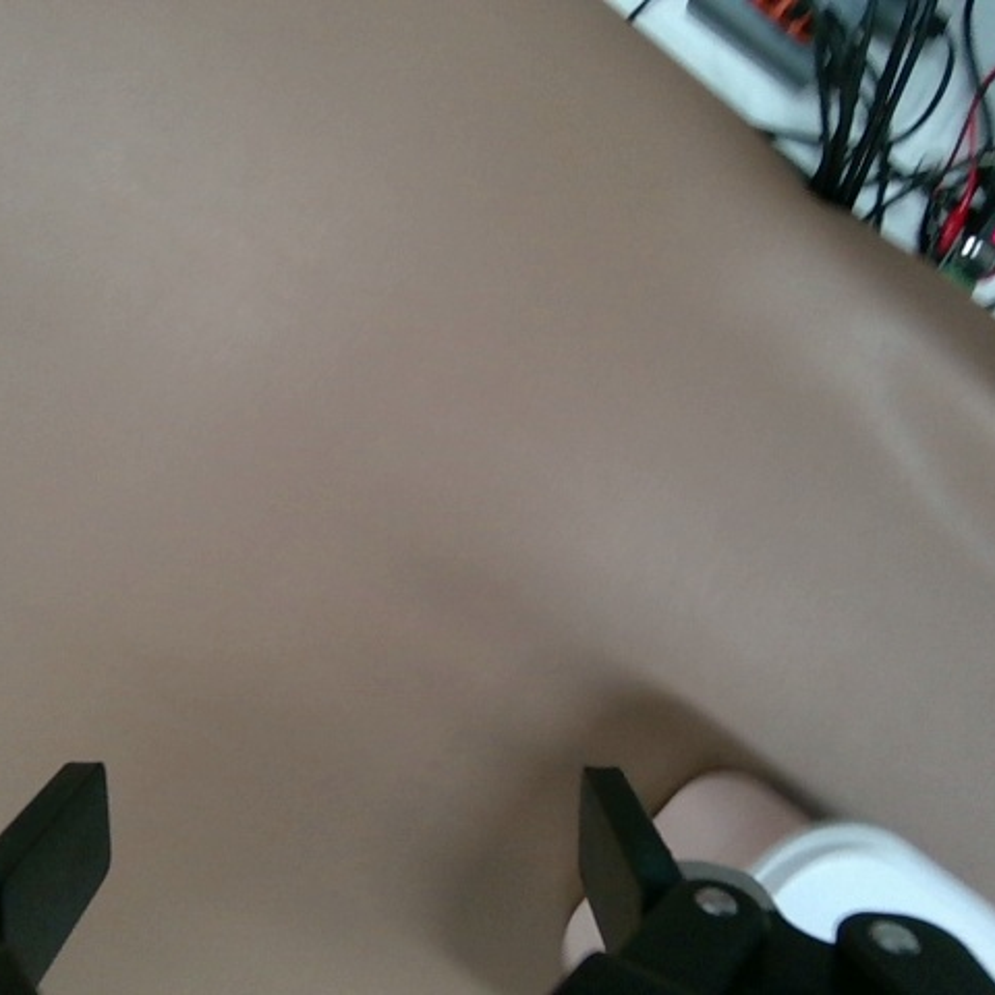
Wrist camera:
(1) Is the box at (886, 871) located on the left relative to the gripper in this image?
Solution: no
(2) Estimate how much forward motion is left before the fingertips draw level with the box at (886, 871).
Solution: 10.1 inches
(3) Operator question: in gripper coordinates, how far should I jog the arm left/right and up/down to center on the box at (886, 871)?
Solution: right 11.0 inches and down 6.3 inches
